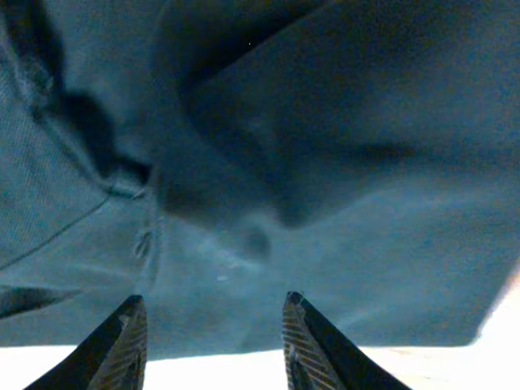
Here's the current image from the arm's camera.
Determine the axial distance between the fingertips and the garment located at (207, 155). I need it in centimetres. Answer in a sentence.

The approach-axis offset between the TCP and the garment located at (207, 155) is 5.9 cm.

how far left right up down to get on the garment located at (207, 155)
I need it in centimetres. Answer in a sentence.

In the wrist camera view, aligning the jaws with the garment located at (207, 155) takes a move of 0.2 cm to the left and 2.8 cm up.

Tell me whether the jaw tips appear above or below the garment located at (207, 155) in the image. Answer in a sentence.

In the image, the jaw tips are below the garment located at (207, 155).

